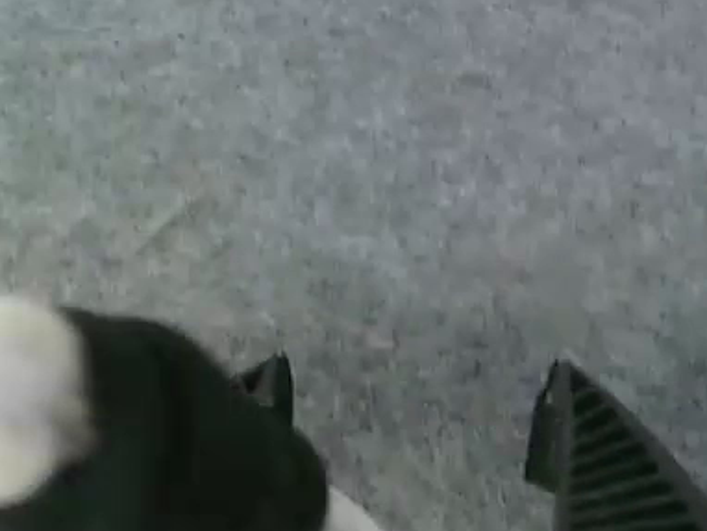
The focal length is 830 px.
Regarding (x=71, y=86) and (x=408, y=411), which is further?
(x=71, y=86)

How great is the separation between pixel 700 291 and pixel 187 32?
208mm

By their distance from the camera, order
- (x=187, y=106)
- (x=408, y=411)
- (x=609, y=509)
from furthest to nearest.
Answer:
(x=187, y=106), (x=408, y=411), (x=609, y=509)

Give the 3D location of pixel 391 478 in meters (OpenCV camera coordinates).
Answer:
(0.010, 0.058, 0.232)

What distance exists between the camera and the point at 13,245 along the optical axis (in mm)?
279

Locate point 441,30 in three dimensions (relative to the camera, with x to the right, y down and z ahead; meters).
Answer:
(0.033, -0.089, 0.313)

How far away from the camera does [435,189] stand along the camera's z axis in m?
0.277

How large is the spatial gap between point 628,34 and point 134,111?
183 mm

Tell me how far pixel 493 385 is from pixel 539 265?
0.140 ft

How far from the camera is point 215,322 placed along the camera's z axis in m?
0.260

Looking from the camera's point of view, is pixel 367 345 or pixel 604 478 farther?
pixel 367 345

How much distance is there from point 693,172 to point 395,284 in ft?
0.345

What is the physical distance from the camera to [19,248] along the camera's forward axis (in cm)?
27.8

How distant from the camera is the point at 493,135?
0.286 meters

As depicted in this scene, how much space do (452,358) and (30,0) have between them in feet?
0.749

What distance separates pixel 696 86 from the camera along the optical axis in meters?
0.287

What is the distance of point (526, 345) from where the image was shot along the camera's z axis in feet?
0.813

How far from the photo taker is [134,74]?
0.312 metres

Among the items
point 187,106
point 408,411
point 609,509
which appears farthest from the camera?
point 187,106

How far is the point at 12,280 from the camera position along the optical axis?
271mm

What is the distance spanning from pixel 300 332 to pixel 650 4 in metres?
0.182

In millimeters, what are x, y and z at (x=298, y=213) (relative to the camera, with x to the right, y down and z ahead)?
(-18, -17, 275)
